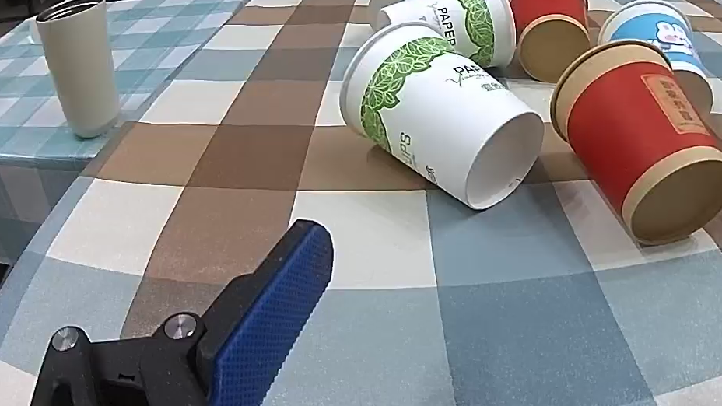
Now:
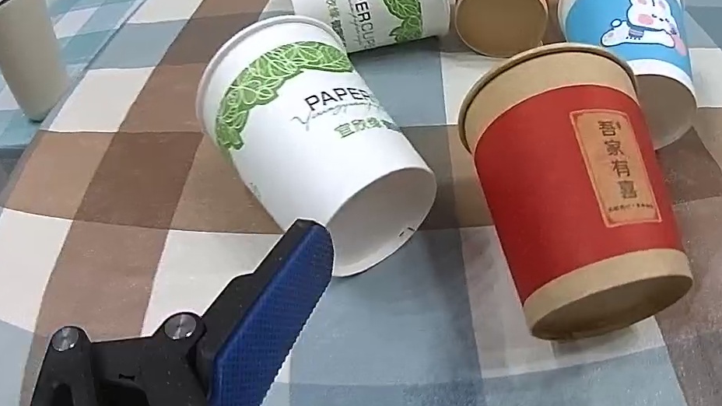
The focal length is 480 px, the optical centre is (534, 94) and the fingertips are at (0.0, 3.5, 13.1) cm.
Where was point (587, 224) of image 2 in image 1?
[663, 133]
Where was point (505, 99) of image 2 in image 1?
[590, 75]
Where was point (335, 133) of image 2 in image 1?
[482, 88]
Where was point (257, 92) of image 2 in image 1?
[412, 65]
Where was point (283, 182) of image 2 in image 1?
[437, 127]
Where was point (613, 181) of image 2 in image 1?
[676, 111]
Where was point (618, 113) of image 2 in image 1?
[671, 78]
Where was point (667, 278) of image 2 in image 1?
[720, 166]
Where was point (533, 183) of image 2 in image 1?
[618, 119]
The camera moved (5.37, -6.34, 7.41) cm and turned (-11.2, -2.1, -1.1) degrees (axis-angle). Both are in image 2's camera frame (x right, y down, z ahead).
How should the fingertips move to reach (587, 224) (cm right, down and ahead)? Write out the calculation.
Match in image 1: (663, 133)
Lens distortion: small
Corrected for the turn = (663, 133) rotated by (11.2, 2.1, 1.1) degrees = (683, 41)
Shift in y = 41 - 224 = -183 px
Pixels from centre = 41 - 94 = -53 px
Depth = (focal length · move down - pixels from centre · move ahead) / shift = (480 · (-6.34) - (-53) · 7.41) / (-183) = (-3043.2 - (-392.73)) / (-183) = -2650.47 / (-183) = 14.5 cm
Right of the camera = (x - centre x) · depth / focal length = (587 - 534) · 14.5 / 480 = 1.6 cm
Down from the camera = (y - centre y) · depth / focal length = (224 - 94) · 14.5 / 480 = 3.9 cm
Offset = (right, down, depth) - fingertips = (1.6, 3.9, 14.5) - (0.0, 3.5, 13.1) = (1.6, 0.4, 1.4) cm
Would closing now pinch that exact spot? maybe
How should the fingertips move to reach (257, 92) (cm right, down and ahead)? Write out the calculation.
Match in image 1: (412, 65)
Lens distortion: too large to triangulate
Depth by eye ≈ 16.8 cm
Right of the camera ≈ -11.0 cm
Down from the camera ≈ -0.1 cm
Offset = (right, down, depth) - fingertips = (-11.0, -0.1, 16.8) - (0.0, 3.5, 13.1) = (-11.0, -3.6, 3.7) cm
Would closing now pinch that exact spot? no
